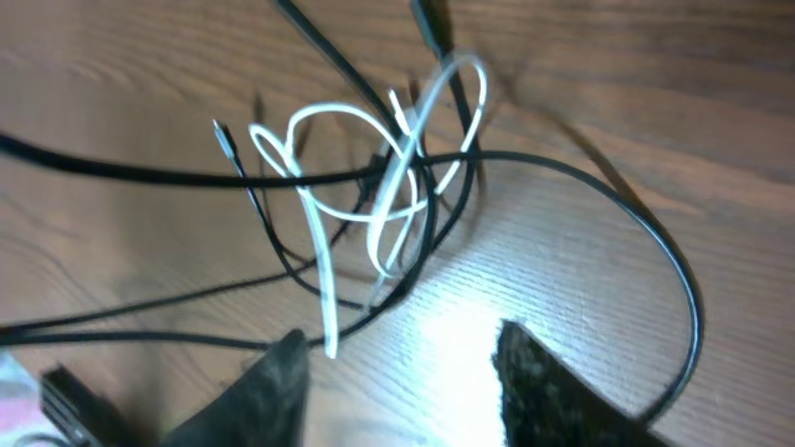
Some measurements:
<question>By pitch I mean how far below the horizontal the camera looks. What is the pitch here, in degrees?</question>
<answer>Approximately 60 deg.</answer>
